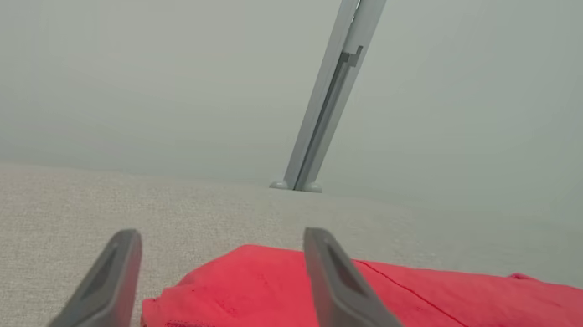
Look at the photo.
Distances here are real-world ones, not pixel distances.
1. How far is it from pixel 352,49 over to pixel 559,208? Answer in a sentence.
A straight line from pixel 352,49 to pixel 559,208 would be 28.5 inches long.
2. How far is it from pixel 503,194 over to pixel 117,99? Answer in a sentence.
A straight line from pixel 503,194 to pixel 117,99 would be 33.8 inches long.
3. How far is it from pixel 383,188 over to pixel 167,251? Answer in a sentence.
A straight line from pixel 383,188 to pixel 167,251 would be 26.3 inches long.
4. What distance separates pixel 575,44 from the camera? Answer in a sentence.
By my estimate, pixel 575,44 is 34.2 inches from the camera.
